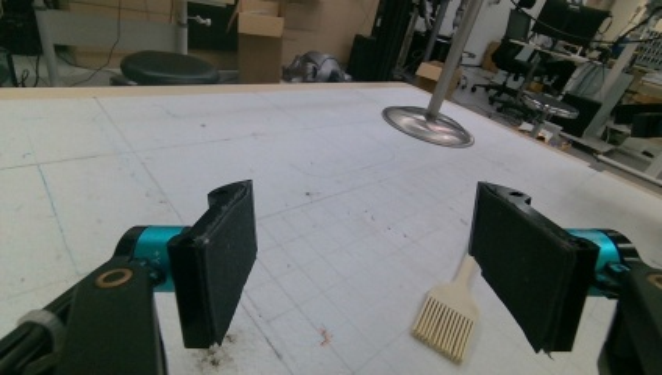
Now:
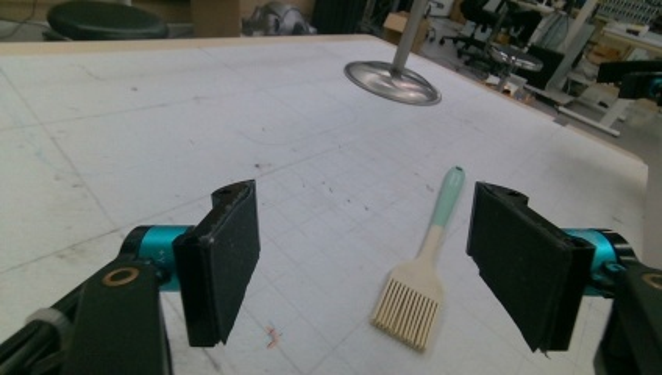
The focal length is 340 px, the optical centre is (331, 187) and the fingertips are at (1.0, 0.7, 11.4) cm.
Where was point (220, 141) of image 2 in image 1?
[276, 171]
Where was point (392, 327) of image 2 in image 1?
[431, 338]
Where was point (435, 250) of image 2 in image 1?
[469, 276]
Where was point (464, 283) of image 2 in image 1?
[497, 308]
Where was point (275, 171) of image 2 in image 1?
[323, 199]
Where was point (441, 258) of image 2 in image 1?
[475, 284]
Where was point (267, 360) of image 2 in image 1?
[321, 355]
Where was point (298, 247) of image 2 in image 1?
[345, 264]
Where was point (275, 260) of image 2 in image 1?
[325, 273]
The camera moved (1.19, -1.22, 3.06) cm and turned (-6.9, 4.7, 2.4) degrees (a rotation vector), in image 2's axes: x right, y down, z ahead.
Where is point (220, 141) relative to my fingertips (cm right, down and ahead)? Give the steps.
Match in image 1: (276, 171)
Lens distortion: small
With the camera's turn undone = (276, 171) rotated by (6.9, -4.7, -2.4) degrees = (244, 132)
Parallax in x = 244 - 220 = 24 px
Pixels from centre = 244 - 331 = -87 px
Depth = (focal length * move right - pixels from centre * move ahead) / parallax = (340 * 1.19 - (-87) * 3.06) / 24 = (404.6 - (-266.22)) / 24 = 670.82 / 24 = 28.0 cm
Right of the camera = (x - centre x) * depth / focal length = (220 - 331) * 28.0 / 340 = -9.1 cm
Down from the camera = (y - centre y) * depth / focal length = (141 - 187) * 28.0 / 340 = -3.8 cm
From the fingertips = (right, down, depth) - fingertips = (-9.1, -3.8, 28.0) - (1.0, 0.7, 11.4) = (-10.1, -4.5, 16.6) cm
Between the fingers? no
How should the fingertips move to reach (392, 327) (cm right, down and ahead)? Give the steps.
Match in image 1: (431, 338)
Lens distortion: small
With the camera's turn undone = (431, 338) rotated by (6.9, -4.7, -2.4) degrees = (403, 285)
Parallax in y = 285 - 327 = -42 px
Pixels from centre = 285 - 187 = 98 px
Depth = (focal length * move down - pixels from centre * move ahead) / parallax = (340 * (-1.22) - 98 * 3.06) / (-42) = (-414.8 - 299.88) / (-42) = -714.68 / (-42) = 17.0 cm
Right of the camera = (x - centre x) * depth / focal length = (392 - 331) * 17.0 / 340 = 3.0 cm
Down from the camera = (y - centre y) * depth / focal length = (327 - 187) * 17.0 / 340 = 7.0 cm
From the fingertips = (right, down, depth) - fingertips = (3.0, 7.0, 17.0) - (1.0, 0.7, 11.4) = (2.0, 6.3, 5.6) cm
Between the fingers? no
